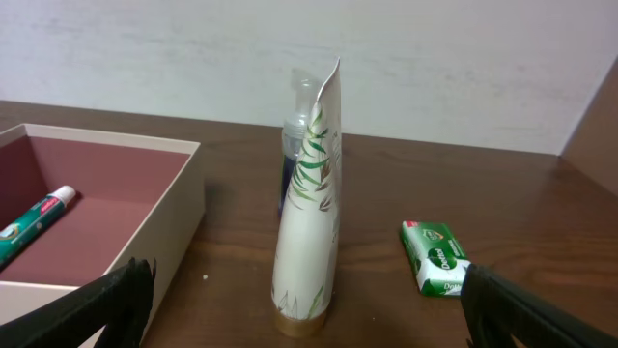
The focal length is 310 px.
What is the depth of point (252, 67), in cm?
55.6
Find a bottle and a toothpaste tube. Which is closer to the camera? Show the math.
Bottle: at (296, 116), depth ≈ 32.6 cm
Toothpaste tube: at (20, 232), depth ≈ 29.2 cm
Depths: 29.2 < 32.6
Closer: toothpaste tube
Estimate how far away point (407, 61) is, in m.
0.55
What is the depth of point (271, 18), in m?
0.52
